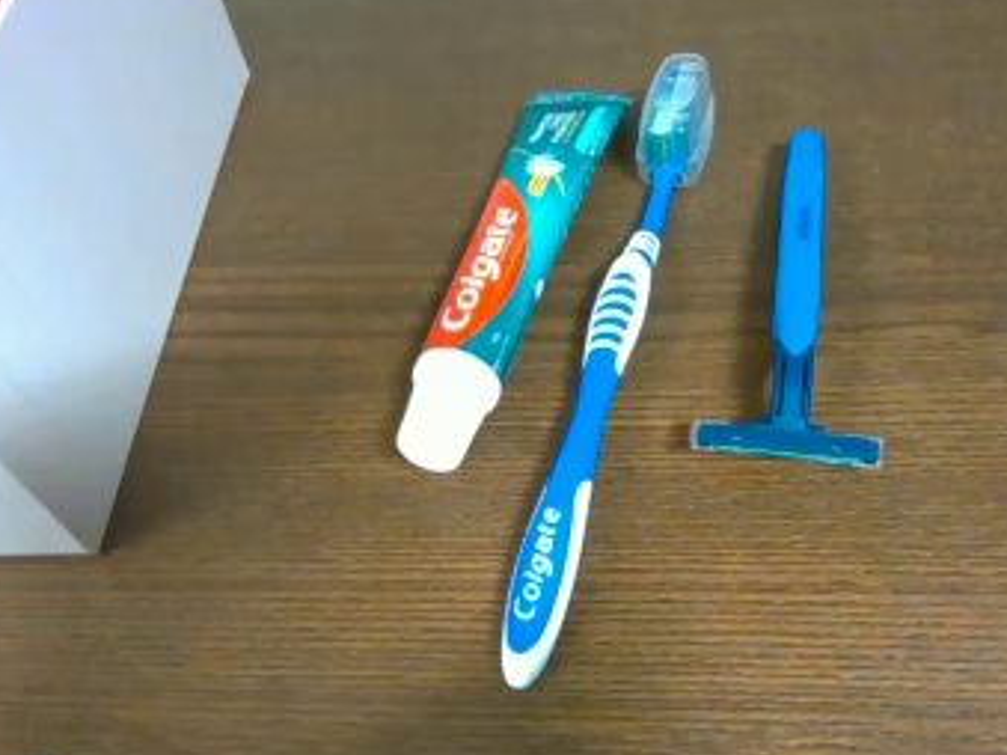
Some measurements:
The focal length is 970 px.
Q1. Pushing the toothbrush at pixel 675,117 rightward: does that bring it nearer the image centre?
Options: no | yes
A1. no

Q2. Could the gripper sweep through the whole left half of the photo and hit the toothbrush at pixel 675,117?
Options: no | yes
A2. no

